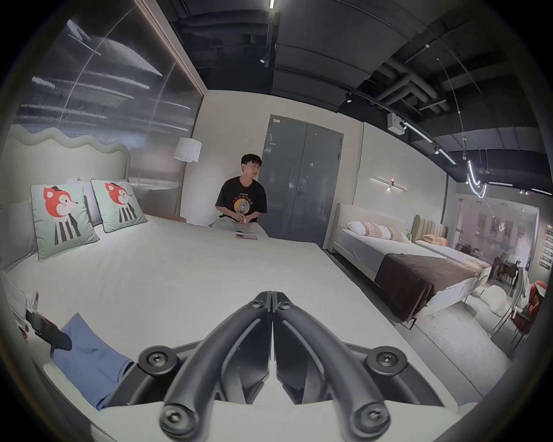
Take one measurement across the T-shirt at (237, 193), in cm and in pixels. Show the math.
Physical size ≈ 49.0 cm
Opposite edges: (221, 188), (266, 202)
Size in pixels = √((266 − 221)² + (202 − 188)²) = 47 px
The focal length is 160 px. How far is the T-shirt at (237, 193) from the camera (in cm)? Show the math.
Distance from the camera = focal length × physical size ÷ size in pixels = 160 × 49.0 ÷ 47 = 166.8 cm
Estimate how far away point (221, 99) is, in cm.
242.0
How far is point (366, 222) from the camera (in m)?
2.82
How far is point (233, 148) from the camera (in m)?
2.62
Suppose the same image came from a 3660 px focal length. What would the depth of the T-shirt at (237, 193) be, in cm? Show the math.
Distance from the camera = focal length × physical size ÷ size in pixels = 3660 × 49.0 ÷ 47 = 3815.7 cm
